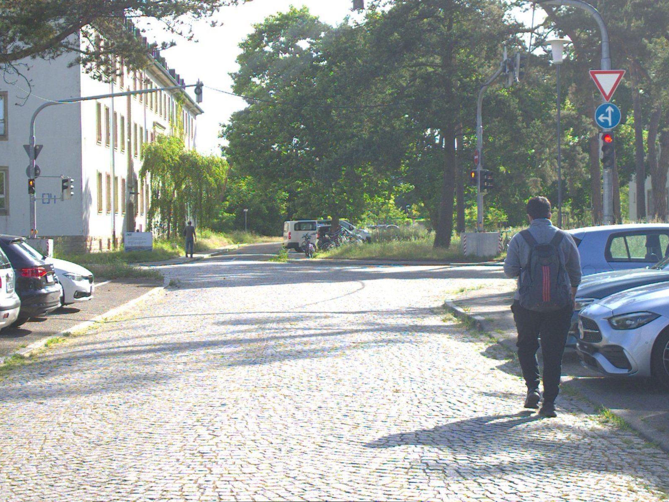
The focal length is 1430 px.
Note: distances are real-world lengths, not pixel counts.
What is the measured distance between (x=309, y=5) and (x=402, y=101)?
1746 cm

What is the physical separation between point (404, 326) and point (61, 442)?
1126 cm

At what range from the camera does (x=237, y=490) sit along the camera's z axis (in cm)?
814

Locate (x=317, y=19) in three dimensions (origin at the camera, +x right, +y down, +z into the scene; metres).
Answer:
(-0.90, -12.22, 75.98)

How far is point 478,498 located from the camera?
803 centimetres

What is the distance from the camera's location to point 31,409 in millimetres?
12033

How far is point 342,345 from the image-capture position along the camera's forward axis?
17.6 m

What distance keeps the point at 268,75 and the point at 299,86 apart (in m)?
2.00

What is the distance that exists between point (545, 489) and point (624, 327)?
5.14m

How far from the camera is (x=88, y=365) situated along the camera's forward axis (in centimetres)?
1575

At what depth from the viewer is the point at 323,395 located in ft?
41.0

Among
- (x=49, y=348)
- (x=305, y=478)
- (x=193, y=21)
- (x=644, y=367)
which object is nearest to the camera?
(x=305, y=478)

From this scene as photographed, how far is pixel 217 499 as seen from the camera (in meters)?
7.78

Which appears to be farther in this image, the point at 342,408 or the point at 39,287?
the point at 39,287

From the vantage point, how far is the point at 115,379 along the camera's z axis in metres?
14.2

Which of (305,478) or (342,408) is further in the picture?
(342,408)

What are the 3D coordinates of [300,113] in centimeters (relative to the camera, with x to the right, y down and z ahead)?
(-172, -696, 7290)

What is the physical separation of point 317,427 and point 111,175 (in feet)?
201

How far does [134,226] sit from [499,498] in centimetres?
7232

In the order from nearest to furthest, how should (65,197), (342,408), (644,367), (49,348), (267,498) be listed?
(267,498), (342,408), (644,367), (49,348), (65,197)

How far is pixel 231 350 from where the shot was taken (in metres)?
17.1

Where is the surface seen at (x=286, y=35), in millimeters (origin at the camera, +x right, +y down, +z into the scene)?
(-2564, -11342, 75900)
